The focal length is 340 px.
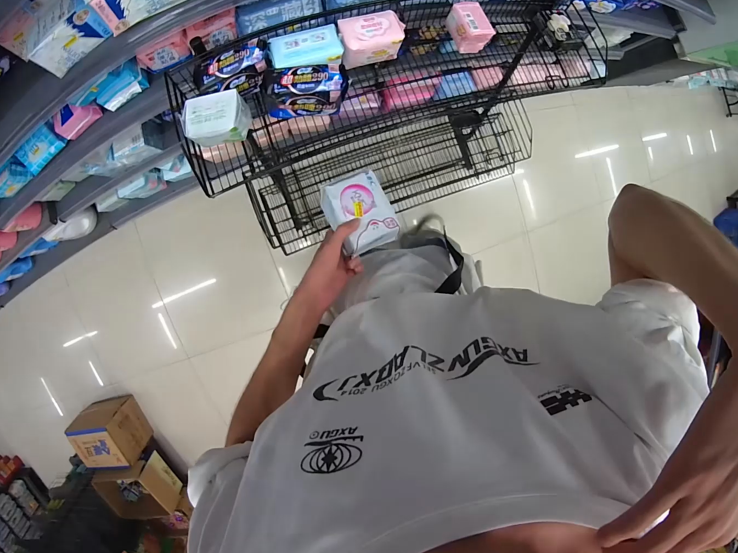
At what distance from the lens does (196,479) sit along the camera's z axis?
0.281m

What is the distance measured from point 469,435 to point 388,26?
584 millimetres

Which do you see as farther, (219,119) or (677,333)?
(219,119)

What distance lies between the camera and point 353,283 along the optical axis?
546 mm

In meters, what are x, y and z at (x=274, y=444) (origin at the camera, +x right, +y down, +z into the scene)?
(-0.085, 0.150, 0.268)

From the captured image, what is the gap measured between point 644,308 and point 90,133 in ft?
3.168

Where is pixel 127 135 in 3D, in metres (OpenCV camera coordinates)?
(-0.657, -0.372, 0.677)

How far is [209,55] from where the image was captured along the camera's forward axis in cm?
43.5

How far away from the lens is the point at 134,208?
47.16 inches

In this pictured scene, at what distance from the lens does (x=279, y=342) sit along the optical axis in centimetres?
44.6

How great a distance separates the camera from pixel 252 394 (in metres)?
0.422

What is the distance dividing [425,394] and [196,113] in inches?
20.29

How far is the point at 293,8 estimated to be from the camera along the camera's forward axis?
44.4 centimetres

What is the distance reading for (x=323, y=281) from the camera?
0.460 meters

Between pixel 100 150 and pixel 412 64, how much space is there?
1.103 meters

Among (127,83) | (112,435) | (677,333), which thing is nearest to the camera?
(677,333)

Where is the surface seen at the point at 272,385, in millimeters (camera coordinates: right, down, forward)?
(-131, 147, 429)

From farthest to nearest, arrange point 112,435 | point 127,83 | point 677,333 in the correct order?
point 112,435 > point 127,83 > point 677,333

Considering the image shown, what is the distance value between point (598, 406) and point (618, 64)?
1948mm

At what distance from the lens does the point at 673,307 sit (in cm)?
19.2

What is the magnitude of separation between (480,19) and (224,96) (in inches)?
19.19

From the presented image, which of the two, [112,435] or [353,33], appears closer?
[353,33]

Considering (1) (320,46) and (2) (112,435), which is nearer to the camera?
(1) (320,46)
